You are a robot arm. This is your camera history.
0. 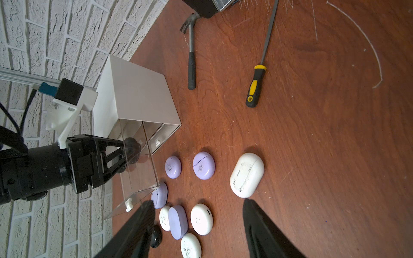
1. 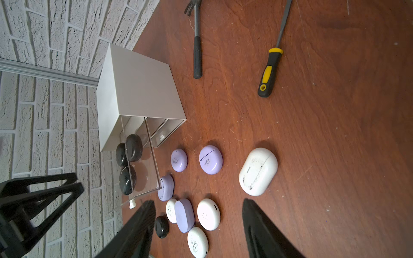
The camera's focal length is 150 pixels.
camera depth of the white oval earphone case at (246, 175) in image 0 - 8.3 inches
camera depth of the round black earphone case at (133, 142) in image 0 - 10.6 inches
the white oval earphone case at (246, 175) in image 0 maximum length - 2.6 inches
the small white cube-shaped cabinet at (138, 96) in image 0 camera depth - 12.6 inches
